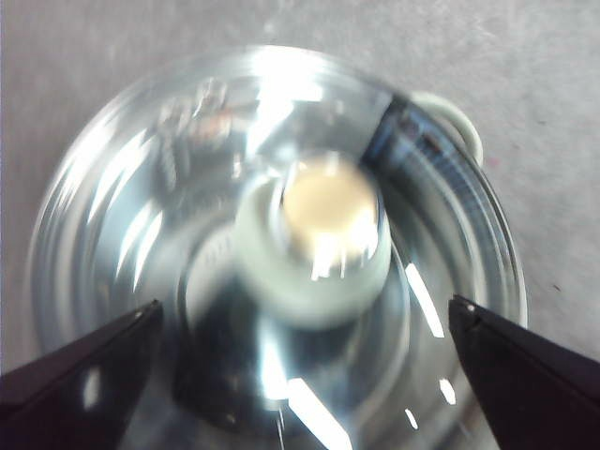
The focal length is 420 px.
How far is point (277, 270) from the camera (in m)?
0.180
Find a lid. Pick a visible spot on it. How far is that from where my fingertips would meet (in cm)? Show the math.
Where the fingertips would meet: at (306, 311), depth ≈ 13.3 cm
Lid: at (261, 189), depth ≈ 18.2 cm
Forward = object depth − fingertip depth = 18.2 − 13.3 = 4.9 cm
Right of the fingertips ≈ -2.0 cm
Down from the fingertips ≈ -4.2 cm
Straight-line distance = √(forward² + right² + down²) = √(4.9² + (-2.0)² + (-4.2)²) = 6.8 cm
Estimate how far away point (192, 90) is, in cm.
23.7
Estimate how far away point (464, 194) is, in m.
0.263
